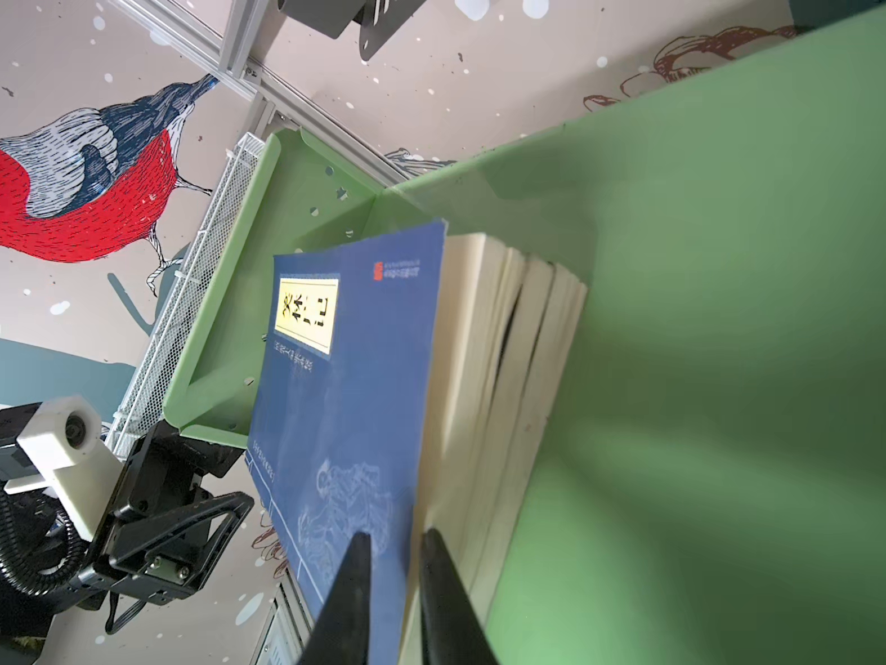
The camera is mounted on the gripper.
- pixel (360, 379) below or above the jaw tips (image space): above
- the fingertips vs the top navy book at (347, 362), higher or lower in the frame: lower
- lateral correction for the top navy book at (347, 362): left
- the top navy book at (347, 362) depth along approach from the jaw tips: 5.5 cm
